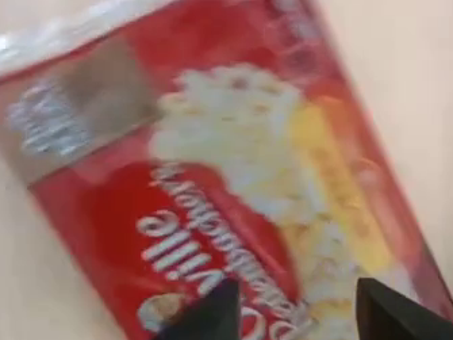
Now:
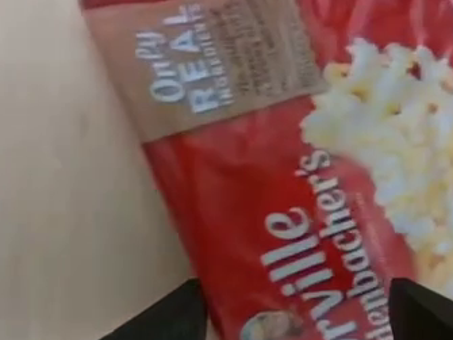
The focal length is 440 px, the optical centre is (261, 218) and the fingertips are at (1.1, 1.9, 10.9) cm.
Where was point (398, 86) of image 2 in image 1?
[226, 99]
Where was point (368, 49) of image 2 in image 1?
[196, 76]
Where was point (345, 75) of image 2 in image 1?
[179, 100]
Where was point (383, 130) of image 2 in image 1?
[222, 135]
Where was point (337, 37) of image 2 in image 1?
[169, 73]
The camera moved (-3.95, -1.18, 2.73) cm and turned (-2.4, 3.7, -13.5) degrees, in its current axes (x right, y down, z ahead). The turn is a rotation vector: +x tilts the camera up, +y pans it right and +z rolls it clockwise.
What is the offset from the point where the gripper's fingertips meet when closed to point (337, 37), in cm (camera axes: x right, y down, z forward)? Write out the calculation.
In image 1: (169, 73)
Lens distortion: small
Without the rotation = (169, 73) rotated by (2.4, -3.7, 13.5) degrees = (177, 29)
Disparity in x = 177 − 337 = -160 px
Pixels from centre = 177 − 261 = -84 px
Depth = (focal length × move right − pixels from centre × move ahead) ÷ disparity = (440 × (-3.95) − (-84) × 2.73) ÷ (-160) = (-1738 − (-229.32)) ÷ (-160) = -1508.68 ÷ (-160) = 9.4 cm
Right of the camera = (x − centre x) × depth ÷ focal length = (337 − 261) × 9.4 ÷ 440 = 1.6 cm
Down from the camera = (y − centre y) × depth ÷ focal length = (37 − 218) × 9.4 ÷ 440 = -3.9 cm
Offset = (right, down, depth) − fingertips = (1.6, -3.9, 9.4) − (1.1, 1.9, 10.9) = (0.5, -5.8, -1.5) cm
Between the fingers? no
